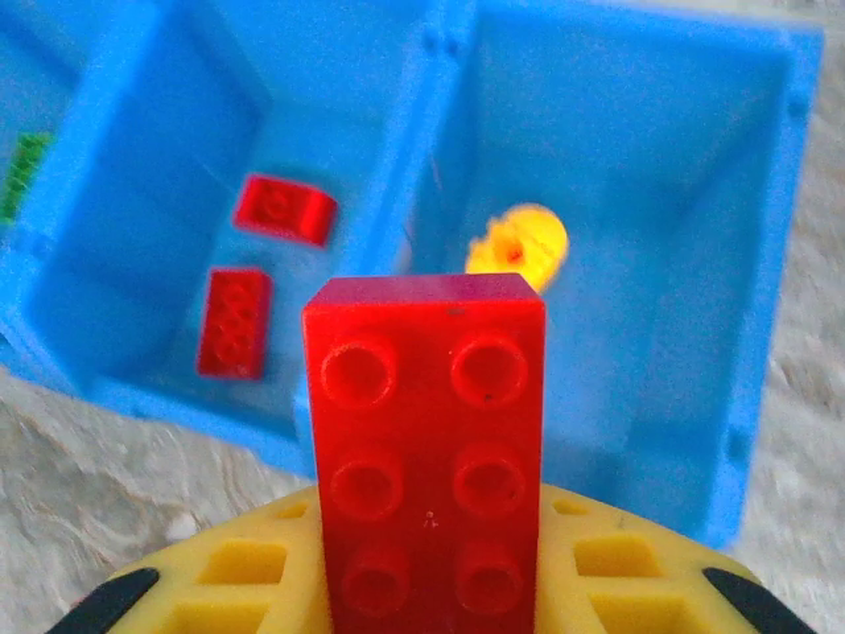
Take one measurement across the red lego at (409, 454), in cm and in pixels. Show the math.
True size ≈ 2.9 cm
Opposite edges: (317, 454), (539, 454)
Size in the image = 539 - 317 = 222 px
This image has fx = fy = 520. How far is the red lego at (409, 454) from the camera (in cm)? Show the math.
Distance from the camera = focal length × true size / size in the image = 520 × 2.9 / 222 = 6.8 cm
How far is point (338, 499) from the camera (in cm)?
6.7
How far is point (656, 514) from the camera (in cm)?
21.8
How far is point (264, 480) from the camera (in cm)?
30.4
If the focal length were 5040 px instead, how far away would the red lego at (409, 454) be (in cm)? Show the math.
Distance from the camera = focal length × true size / size in the image = 5040 × 2.9 / 222 = 65.8 cm
